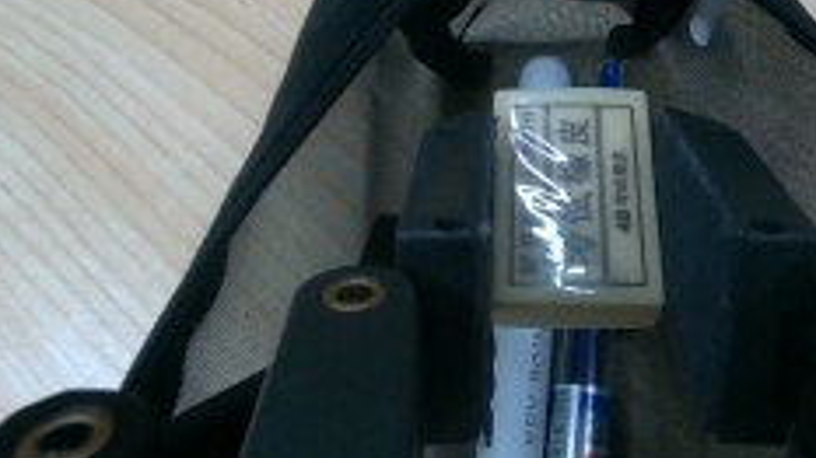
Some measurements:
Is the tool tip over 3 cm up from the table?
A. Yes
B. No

A

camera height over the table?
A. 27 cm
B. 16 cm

B

